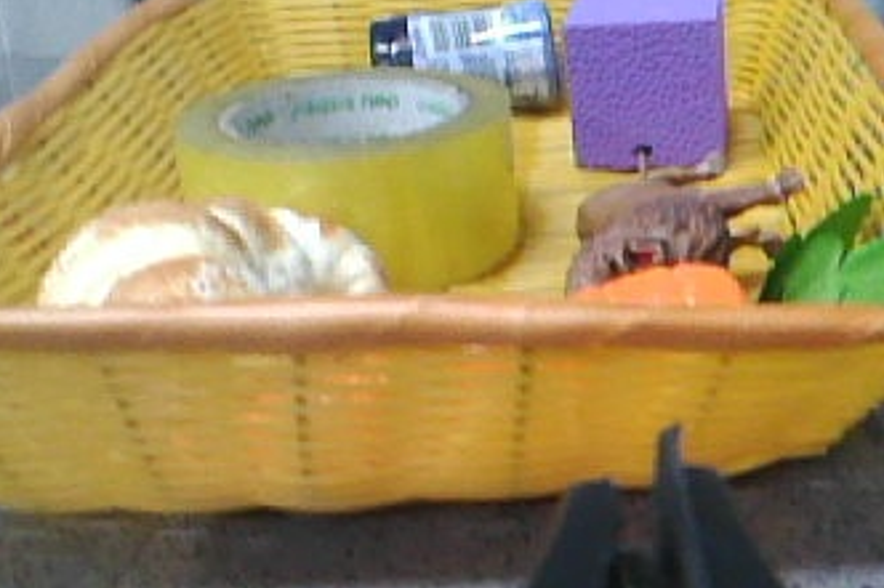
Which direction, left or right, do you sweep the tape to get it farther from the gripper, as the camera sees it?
Left.
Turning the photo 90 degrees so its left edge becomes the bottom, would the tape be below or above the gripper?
Below.
